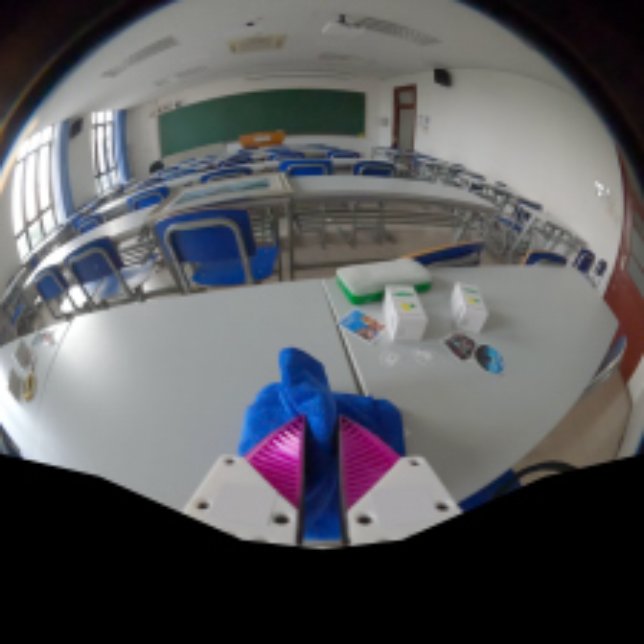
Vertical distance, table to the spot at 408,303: 44mm
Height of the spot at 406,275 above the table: 33mm
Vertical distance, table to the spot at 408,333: 17mm
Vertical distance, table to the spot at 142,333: 0mm
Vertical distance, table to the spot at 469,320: 21mm
